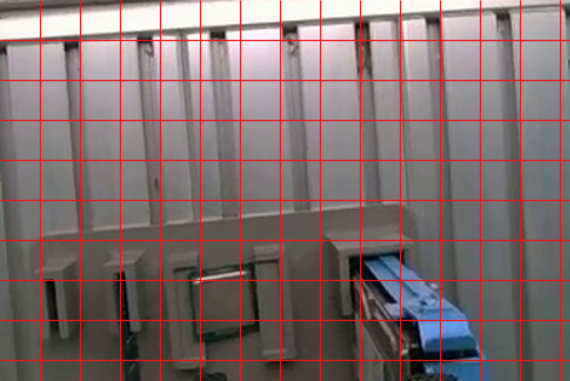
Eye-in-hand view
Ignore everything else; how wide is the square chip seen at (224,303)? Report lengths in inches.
Measured across, the square chip seen at (224,303) comes to 1.3 in.

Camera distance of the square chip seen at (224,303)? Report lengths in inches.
From where the picture was taken, the square chip seen at (224,303) is about 14.1 in away.

